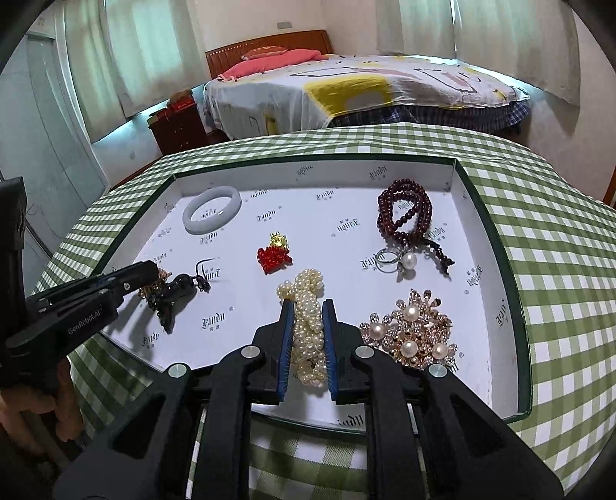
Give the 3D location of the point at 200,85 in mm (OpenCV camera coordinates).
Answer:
(-1030, -1549, 1688)

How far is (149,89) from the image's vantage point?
1455 millimetres

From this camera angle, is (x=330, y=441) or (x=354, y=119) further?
(x=354, y=119)

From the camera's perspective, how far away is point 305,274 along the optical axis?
15.2 cm

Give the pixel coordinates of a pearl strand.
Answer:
[308, 304]

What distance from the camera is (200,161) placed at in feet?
1.20

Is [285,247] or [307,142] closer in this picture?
[285,247]

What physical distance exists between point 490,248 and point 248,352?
0.497 ft

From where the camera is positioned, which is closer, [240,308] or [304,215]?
[240,308]

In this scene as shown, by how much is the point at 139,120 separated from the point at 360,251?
256.0 cm

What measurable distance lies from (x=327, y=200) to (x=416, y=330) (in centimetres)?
14.4

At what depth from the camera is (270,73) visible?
1351 millimetres

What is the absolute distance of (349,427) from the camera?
3.64 inches

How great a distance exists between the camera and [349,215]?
7.86 inches

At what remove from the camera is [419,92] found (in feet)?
1.62

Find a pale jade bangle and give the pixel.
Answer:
(212, 210)

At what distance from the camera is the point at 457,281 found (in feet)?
0.45

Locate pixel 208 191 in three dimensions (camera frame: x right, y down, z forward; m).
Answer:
(-0.118, -0.066, 0.256)

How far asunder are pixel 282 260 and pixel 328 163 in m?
0.11
